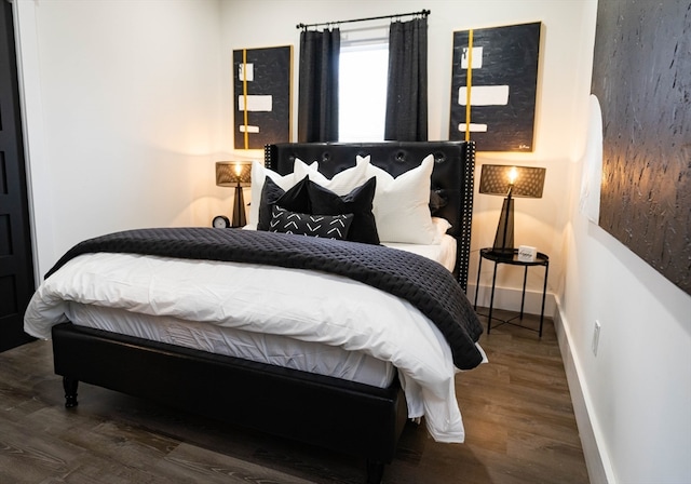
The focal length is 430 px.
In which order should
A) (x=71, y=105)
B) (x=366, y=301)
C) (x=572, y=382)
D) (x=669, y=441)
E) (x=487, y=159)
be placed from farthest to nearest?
(x=487, y=159) → (x=71, y=105) → (x=572, y=382) → (x=366, y=301) → (x=669, y=441)

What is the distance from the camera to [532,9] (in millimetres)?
3258

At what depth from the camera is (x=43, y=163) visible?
110 inches

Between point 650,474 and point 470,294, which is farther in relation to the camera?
point 470,294

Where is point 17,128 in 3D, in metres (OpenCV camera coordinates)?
(-2.03, -0.70, 2.66)

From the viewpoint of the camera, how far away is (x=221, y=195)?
4477 millimetres

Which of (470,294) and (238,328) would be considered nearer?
(238,328)

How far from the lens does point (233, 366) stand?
1649mm

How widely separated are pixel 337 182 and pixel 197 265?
141cm

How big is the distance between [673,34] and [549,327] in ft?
8.53

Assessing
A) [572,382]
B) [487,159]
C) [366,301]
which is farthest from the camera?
[487,159]

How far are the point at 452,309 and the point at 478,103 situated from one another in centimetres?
235

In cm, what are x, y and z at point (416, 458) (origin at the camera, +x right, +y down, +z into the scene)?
(29, 89, 176)

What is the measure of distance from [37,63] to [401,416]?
9.85ft

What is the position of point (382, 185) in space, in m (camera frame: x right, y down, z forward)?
(0.26, -0.39, 2.97)

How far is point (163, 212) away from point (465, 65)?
2869 mm

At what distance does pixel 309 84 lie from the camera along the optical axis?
12.6 feet

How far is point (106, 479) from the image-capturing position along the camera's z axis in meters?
1.61

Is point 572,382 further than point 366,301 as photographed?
Yes

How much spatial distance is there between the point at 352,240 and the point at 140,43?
98.8 inches

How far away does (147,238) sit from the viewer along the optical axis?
204 centimetres

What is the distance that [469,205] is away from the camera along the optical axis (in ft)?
10.9

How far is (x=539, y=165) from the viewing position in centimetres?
340
